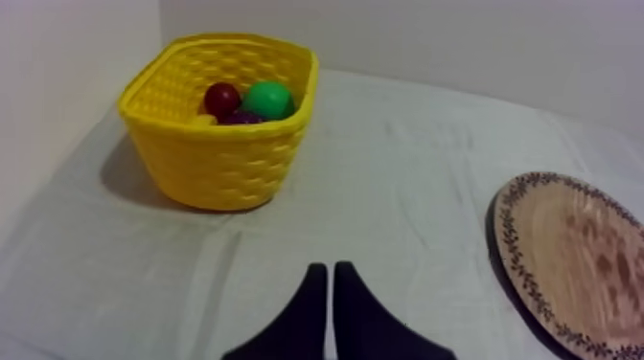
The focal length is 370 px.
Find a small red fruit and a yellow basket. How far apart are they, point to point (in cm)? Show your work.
Small red fruit: at (221, 99), depth ≈ 44.6 cm
Yellow basket: at (221, 168), depth ≈ 30.7 cm
Offset across the image ≈ 10.1 cm
Depth offset = 44.6 − 30.7 = 13.9 cm
Total distance = √(offset across the image² + depth offset²) = √(10.1² + 13.9²) = 17.2 cm
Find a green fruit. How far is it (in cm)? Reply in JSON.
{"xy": [267, 99], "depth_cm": 41.8}
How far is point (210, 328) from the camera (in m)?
0.269
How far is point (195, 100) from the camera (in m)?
0.459
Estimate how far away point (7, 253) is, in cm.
28.4
